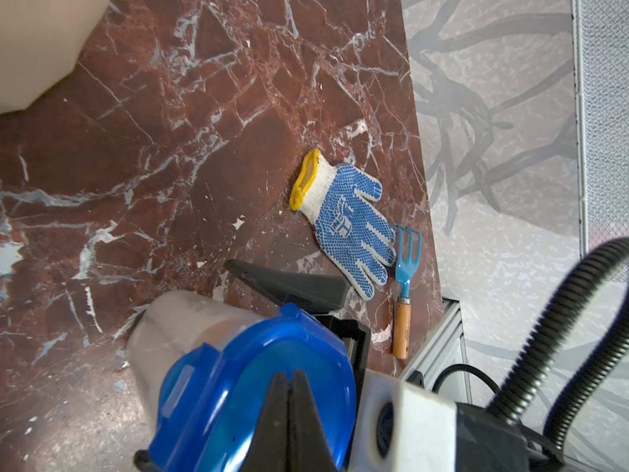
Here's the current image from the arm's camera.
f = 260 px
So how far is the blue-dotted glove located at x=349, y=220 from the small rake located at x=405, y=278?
I get 0.147 meters.

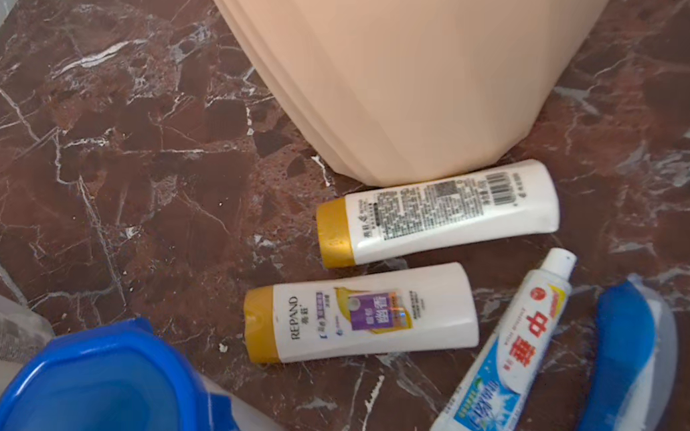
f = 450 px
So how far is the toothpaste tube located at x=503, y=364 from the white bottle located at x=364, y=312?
I get 0.066 meters.

